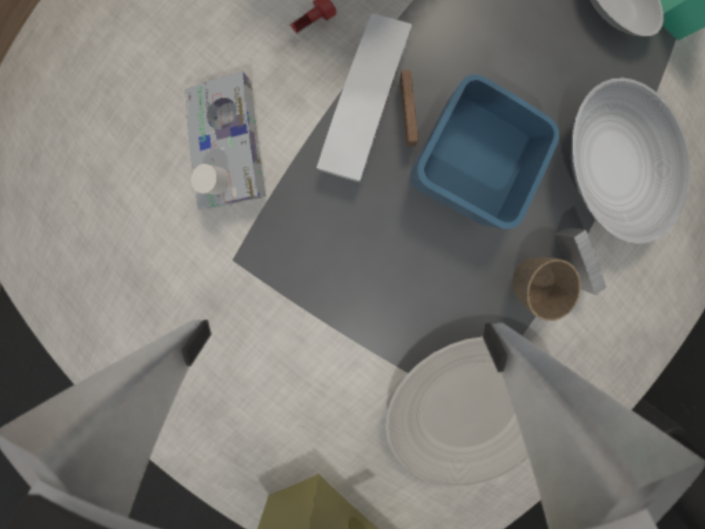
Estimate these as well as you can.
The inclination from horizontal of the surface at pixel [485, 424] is 0 degrees.
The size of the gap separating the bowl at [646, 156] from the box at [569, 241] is 12 millimetres.
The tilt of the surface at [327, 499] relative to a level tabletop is 90 degrees.
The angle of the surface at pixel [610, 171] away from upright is 90 degrees.
